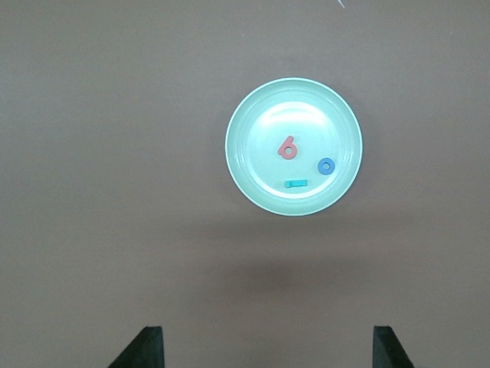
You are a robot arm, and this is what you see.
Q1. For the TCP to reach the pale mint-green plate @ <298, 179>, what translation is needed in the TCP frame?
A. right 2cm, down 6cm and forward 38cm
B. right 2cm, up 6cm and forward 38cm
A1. B

